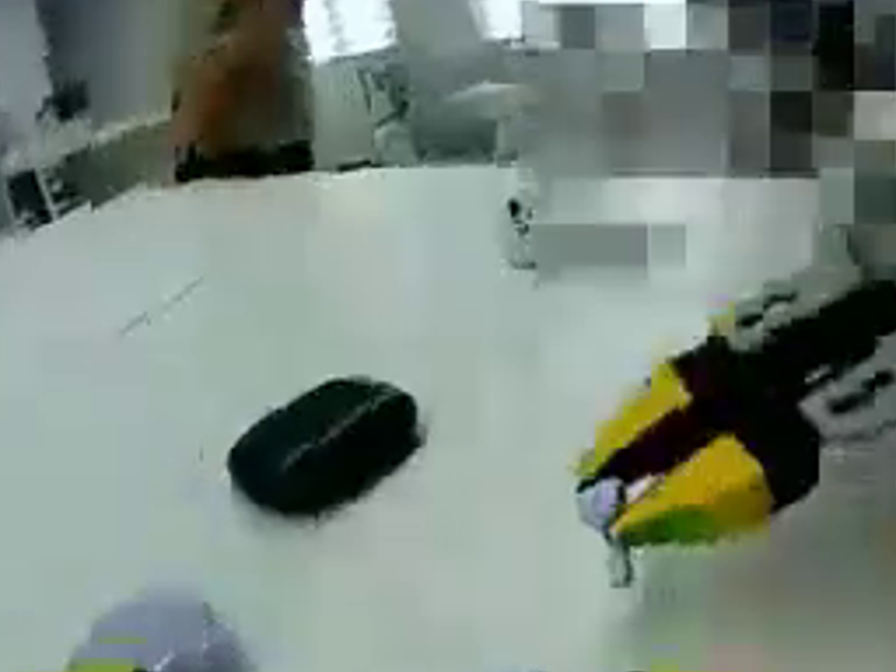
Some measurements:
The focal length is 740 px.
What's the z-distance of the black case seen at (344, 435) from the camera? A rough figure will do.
0.29 m.
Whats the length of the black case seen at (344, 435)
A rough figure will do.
0.08 m.
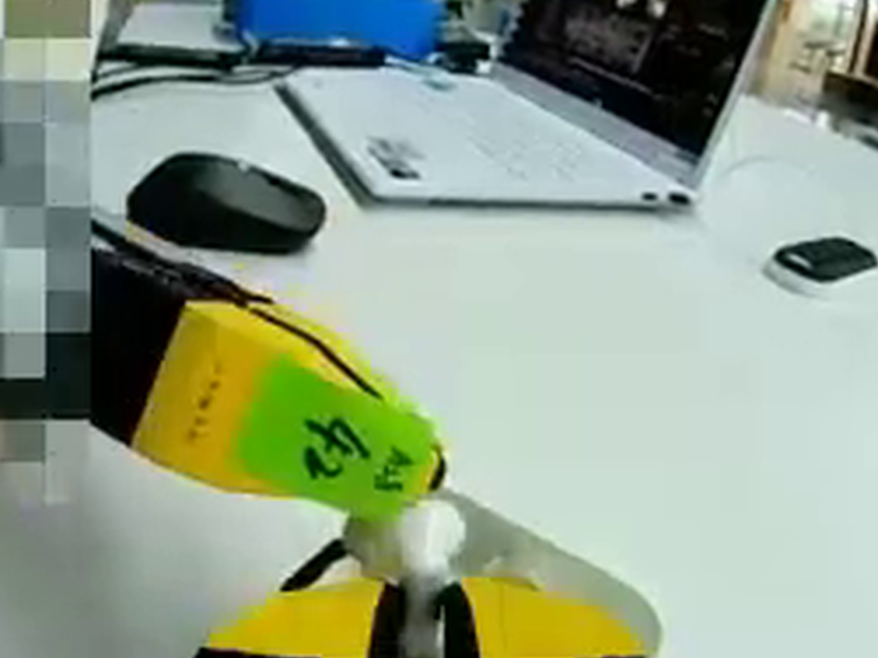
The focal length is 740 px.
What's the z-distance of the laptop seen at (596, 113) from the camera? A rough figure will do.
0.62 m.
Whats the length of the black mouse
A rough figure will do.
0.09 m.
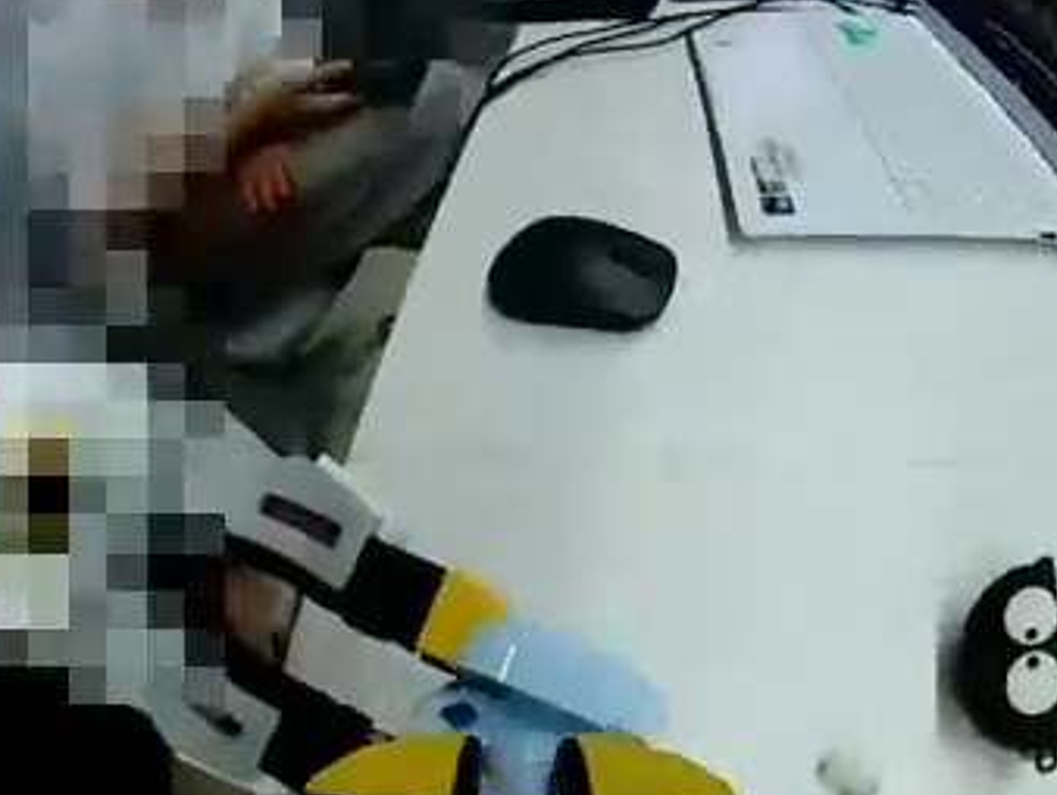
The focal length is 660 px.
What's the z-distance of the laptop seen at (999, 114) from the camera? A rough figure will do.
0.36 m.
